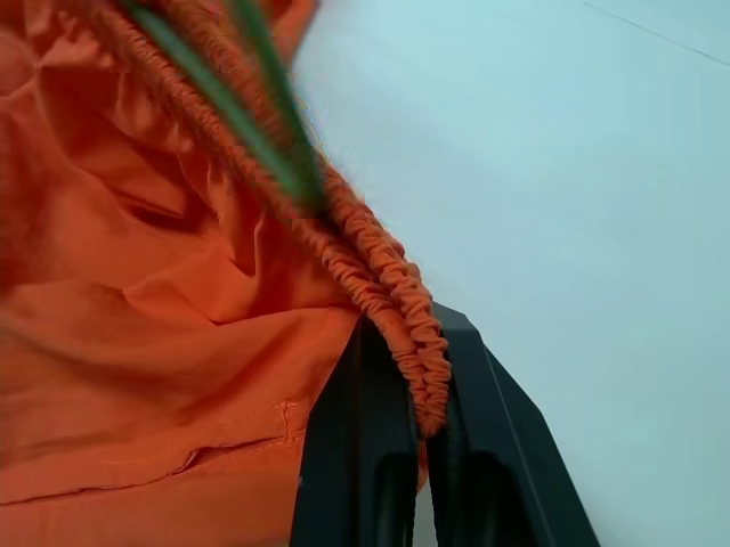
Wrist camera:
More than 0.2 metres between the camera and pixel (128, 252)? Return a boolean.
False
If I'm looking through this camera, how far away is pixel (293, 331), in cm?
10.5 centimetres
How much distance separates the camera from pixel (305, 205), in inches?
3.0 inches
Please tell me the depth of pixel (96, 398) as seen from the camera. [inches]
4.6 inches
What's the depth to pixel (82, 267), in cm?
13.4 centimetres
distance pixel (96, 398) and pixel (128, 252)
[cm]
4.3 centimetres
